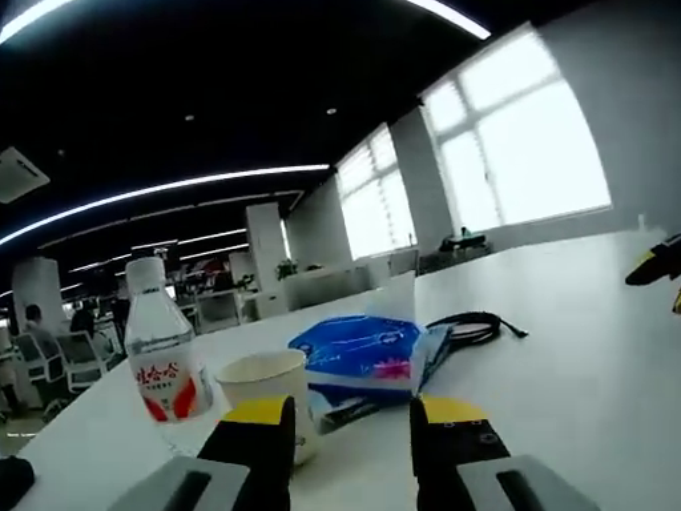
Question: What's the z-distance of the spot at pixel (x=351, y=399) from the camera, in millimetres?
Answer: 253 mm, roughly.

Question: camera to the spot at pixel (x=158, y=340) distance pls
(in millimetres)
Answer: I'd say 154 mm.

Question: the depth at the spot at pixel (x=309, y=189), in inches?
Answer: Roughly 226.1 in.

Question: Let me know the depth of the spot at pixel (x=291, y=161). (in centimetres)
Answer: Estimated at 471.1 cm.

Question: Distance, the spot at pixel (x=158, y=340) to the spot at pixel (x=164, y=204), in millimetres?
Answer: They're about 5336 mm apart.

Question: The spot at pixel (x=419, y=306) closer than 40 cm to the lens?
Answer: no

